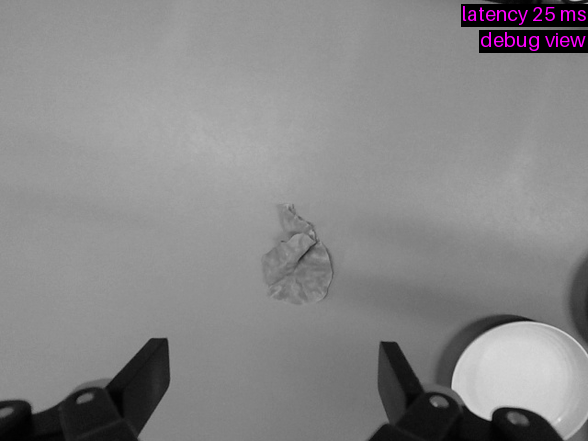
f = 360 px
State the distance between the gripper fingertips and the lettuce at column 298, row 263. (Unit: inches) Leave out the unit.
14.2
